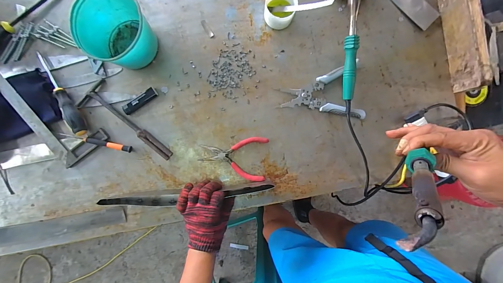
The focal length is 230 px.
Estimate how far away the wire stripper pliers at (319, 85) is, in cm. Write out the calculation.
Edges: (278, 106), (364, 118)
True size across the view ≈ 19.3 cm
Size in the image = √((364 − 278)² + (118 − 106)²) = 87 px
Distance from the camera = focal length × true size ÷ size in the image = 230 × 19.3 ÷ 87 = 51.0 cm
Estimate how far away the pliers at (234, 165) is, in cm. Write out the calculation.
Edges: (198, 160), (268, 139)
True size across the view ≈ 16.2 cm
Size in the image = √((268 − 198)² + (160 − 139)²) = 73 px
Distance from the camera = focal length × true size ÷ size in the image = 230 × 16.2 ÷ 73 = 51.0 cm
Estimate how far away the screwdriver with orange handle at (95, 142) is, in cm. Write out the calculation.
Edges: (57, 133), (132, 150)
True size across the view ≈ 16.4 cm
Size in the image = √((132 − 57)² + (150 − 133)²) = 77 px
Distance from the camera = focal length × true size ÷ size in the image = 230 × 16.4 ÷ 77 = 49.0 cm
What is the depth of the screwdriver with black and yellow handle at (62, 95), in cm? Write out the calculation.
Edges: (36, 54), (87, 130)
True size across the view ≈ 19.3 cm
Size in the image = √((87 − 36)² + (130 − 54)²) = 92 px
Distance from the camera = focal length × true size ÷ size in the image = 230 × 19.3 ÷ 92 = 48.2 cm
